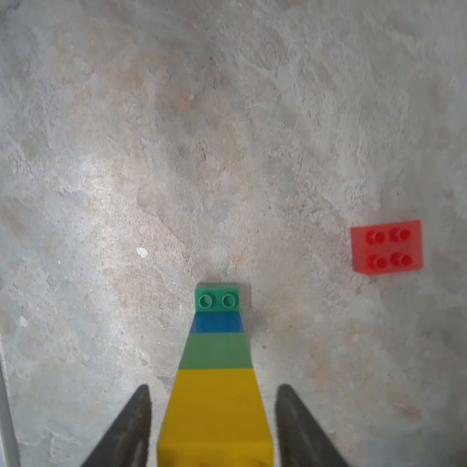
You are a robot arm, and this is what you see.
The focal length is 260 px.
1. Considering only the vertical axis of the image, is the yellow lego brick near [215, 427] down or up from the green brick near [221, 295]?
down
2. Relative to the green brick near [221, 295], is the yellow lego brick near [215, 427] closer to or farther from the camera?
closer
